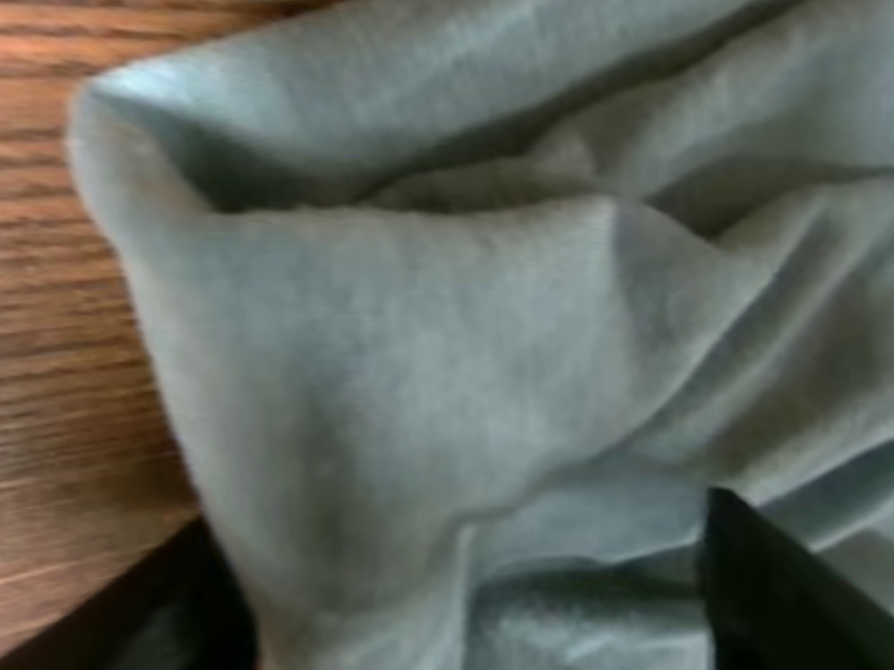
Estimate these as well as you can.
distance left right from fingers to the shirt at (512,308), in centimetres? Right 0.3cm
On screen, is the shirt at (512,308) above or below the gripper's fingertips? Above
